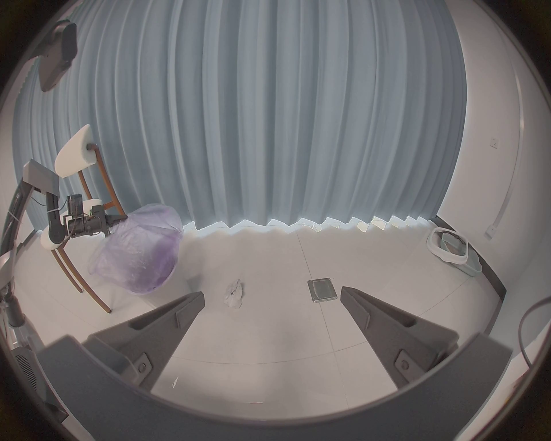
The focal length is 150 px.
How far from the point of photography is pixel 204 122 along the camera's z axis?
2.140 feet

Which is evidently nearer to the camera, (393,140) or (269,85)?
(269,85)

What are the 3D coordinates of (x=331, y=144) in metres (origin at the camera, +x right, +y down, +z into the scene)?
(0.308, -0.417, 0.726)

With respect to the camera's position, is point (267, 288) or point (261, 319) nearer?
point (261, 319)

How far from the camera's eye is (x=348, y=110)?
0.615 metres

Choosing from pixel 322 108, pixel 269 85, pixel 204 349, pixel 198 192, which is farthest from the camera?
pixel 198 192

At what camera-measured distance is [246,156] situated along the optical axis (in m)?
0.764

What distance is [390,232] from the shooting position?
3.106ft

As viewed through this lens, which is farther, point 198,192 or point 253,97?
point 198,192

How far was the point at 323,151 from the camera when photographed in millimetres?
757

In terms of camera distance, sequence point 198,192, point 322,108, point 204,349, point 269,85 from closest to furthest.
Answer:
point 204,349
point 269,85
point 322,108
point 198,192

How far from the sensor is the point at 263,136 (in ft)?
2.180

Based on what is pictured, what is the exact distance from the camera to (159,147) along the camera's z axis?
2.093 ft

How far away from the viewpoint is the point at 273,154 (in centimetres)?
76.2

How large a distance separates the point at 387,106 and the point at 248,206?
1021mm

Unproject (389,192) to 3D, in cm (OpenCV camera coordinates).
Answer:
(80.3, -20.3, 88.1)

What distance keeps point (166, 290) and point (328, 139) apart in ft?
3.220

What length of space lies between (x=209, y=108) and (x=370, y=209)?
1174 mm

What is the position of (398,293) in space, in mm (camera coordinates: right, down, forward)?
(612, 355, 560)

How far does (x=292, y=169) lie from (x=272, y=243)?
438mm

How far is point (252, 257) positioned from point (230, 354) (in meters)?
0.476

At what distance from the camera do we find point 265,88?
535 millimetres

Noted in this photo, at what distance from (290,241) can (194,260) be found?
56.7cm
